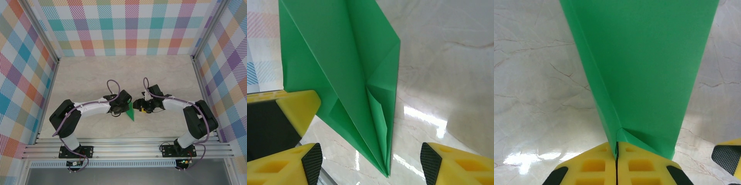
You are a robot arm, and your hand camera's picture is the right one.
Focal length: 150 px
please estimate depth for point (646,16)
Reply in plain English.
About 12.5 cm.

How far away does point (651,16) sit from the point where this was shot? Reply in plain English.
Estimated at 12.6 cm.

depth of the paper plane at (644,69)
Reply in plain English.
Approximately 13.1 cm.

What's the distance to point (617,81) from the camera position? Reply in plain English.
Roughly 12.6 cm.

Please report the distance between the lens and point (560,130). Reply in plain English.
It's roughly 11.7 cm from the lens.

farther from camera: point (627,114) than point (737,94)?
No.

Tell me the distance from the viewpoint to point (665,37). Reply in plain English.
It's roughly 13.3 cm from the lens.

